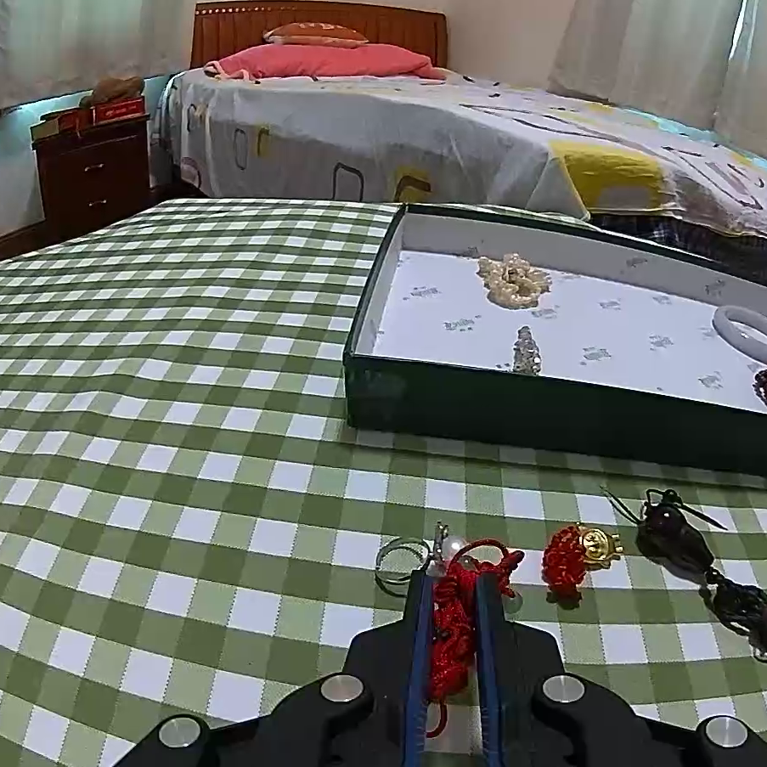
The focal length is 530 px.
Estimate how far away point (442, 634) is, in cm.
11.6
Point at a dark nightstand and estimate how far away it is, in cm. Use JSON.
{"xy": [94, 166], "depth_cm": 133.6}
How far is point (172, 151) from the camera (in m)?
1.546
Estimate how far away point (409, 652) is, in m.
0.088
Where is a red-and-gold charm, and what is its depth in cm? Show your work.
Position in the image: (578, 555)
Opposite edges: (551, 537), (590, 572)
Size in pixels = sqrt((590 - 551)^2 + (572 - 537)^2) = 52 px
Actual size ≈ 1.7 cm
Depth = focal length * actual size / size in pixels = 530 * 1.7 / 52 = 17.3 cm
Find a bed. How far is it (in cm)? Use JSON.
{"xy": [455, 132], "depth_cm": 57.2}
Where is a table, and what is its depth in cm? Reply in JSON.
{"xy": [115, 421], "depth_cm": 19.2}
